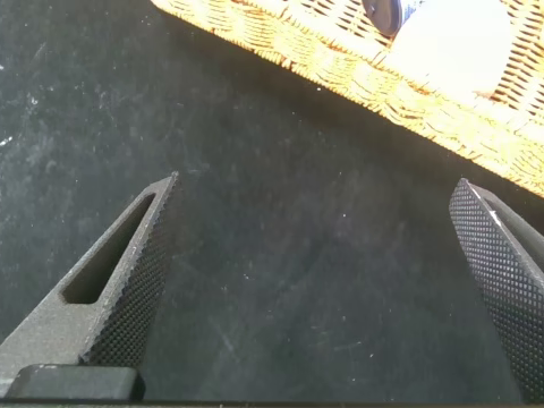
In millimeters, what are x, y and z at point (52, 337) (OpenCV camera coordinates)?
(-42, 26, 72)

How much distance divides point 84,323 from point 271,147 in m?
0.195

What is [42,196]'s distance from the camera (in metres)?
0.267

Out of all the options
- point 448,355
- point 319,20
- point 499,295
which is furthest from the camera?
point 448,355

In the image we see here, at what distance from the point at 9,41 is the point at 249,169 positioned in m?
0.209

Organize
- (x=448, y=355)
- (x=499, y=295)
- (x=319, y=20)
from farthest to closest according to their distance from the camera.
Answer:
(x=448, y=355) → (x=319, y=20) → (x=499, y=295)

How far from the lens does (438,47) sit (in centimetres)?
20.4

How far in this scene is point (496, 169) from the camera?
0.765ft

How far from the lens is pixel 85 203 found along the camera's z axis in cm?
26.4

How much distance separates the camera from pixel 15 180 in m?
0.271

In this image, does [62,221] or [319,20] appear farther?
[62,221]

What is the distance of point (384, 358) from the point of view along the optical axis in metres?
0.230

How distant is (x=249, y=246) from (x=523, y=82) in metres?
0.215

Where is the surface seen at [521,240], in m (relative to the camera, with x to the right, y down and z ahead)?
(0.067, 0.010, 0.094)

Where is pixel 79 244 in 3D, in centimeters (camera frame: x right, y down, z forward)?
(-13.3, 2.8, 26.0)

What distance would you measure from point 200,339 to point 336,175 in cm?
14.2

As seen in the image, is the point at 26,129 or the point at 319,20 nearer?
the point at 319,20

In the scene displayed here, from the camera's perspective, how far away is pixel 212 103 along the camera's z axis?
0.866 feet

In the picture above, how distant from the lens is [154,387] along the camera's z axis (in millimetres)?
242

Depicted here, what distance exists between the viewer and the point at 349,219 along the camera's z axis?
0.244 meters

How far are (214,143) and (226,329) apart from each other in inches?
4.97

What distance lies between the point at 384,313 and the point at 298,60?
175 mm
